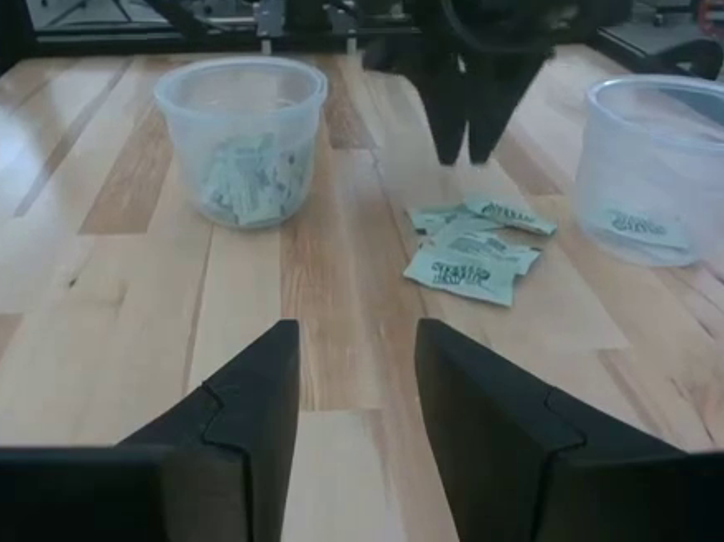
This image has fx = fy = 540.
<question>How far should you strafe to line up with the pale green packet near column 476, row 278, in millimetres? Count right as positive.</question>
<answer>86</answer>
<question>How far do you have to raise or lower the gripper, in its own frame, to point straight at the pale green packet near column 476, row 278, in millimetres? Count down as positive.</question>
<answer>71</answer>
